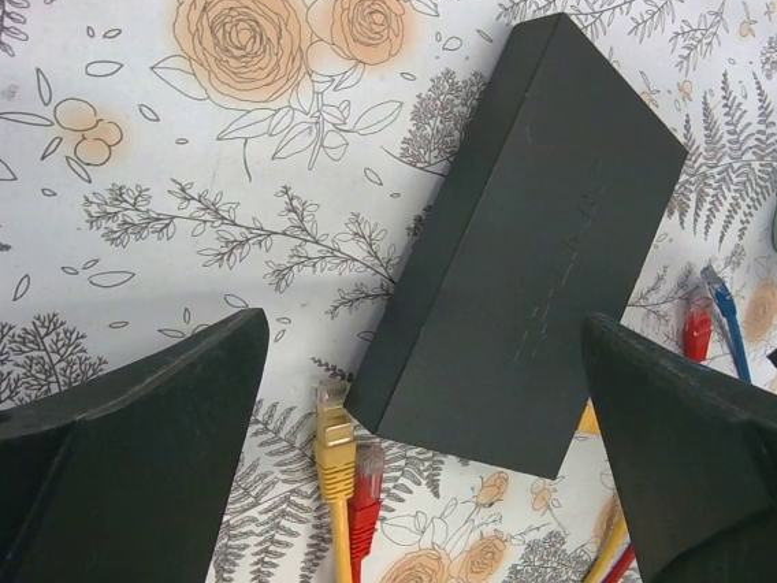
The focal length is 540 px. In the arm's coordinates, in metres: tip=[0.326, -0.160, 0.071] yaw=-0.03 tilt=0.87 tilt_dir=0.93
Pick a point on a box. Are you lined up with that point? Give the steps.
Box: at (536, 237)
Spot straight below the gripper: (341, 285)
Gap right in the image ≈ 0.064 m
Gap up in the image ≈ 0.017 m
Image right, in the arm's axes = (cos(yaw), sin(yaw)) = (cos(-0.03), sin(-0.03)) = (1.000, -0.030)
Image up, in the arm's axes = (-sin(yaw), cos(yaw)) = (0.030, 1.000)
Move = gap right · image right + gap up · image up = 0.064 · (1.000, -0.030) + 0.017 · (0.030, 1.000) = (0.065, 0.015) m
New position = tip + move = (0.326, -0.160) + (0.065, 0.015) = (0.391, -0.145) m
Length of the move = √(0.065² + 0.015²) = 0.067 m
Lined up (within 0.02 m)? 0.067 ≥ 0.02, so no
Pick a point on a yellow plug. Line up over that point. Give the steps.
Yellow plug: at (335, 445)
Spot straight below the gripper: (341, 285)
Gap right in the image ≈ -0.008 m
Gap up in the image ≈ -0.056 m
Image right, in the arm's axes = (cos(yaw), sin(yaw)) = (cos(-0.03), sin(-0.03)) = (1.000, -0.030)
Image up, in the arm's axes = (-sin(yaw), cos(yaw)) = (0.030, 1.000)
Move = gap right · image right + gap up · image up = -0.008 · (1.000, -0.030) + (-0.056) · (0.030, 1.000) = (-0.010, -0.056) m
New position = tip + move = (0.326, -0.160) + (-0.010, -0.056) = (0.316, -0.216) m
Length of the move = √((-0.010)² + (-0.056)²) = 0.057 m
Lined up already (within 0.02 m)? 0.057 ≥ 0.02, so no
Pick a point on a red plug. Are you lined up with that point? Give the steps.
Red plug: at (363, 508)
Spot straight below the gripper: (341, 285)
Gap right in the image ≈ 0.004 m
Gap up in the image ≈ -0.088 m
Image right, in the arm's axes = (cos(yaw), sin(yaw)) = (cos(-0.03), sin(-0.03)) = (1.000, -0.030)
Image up, in the arm's axes = (-sin(yaw), cos(yaw)) = (0.030, 1.000)
Move = gap right · image right + gap up · image up = 0.004 · (1.000, -0.030) + (-0.088) · (0.030, 1.000) = (0.001, -0.088) m
New position = tip + move = (0.326, -0.160) + (0.001, -0.088) = (0.327, -0.248) m
Length of the move = √(0.001² + (-0.088)²) = 0.088 m
Lined up (within 0.02 m)? 0.088 ≥ 0.02, so no
